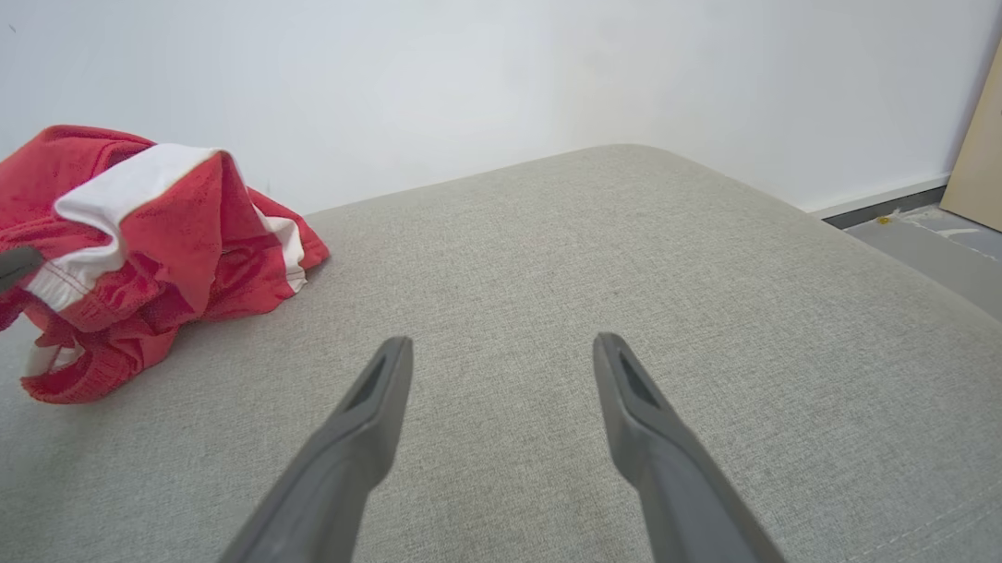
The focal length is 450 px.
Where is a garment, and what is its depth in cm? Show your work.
Location: (171, 247)
Opposite edges: (44, 131), (161, 359)
Apparent span = sqrt((161 - 44)^2 + (359 - 131)^2) = 256 px
Physical span ≈ 13.8 cm
Distance from the camera = focal length * physical span / apparent span = 450 * 13.8 / 256 = 24.3 cm
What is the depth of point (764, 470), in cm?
19.2
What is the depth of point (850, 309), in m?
0.249
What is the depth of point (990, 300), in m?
0.676
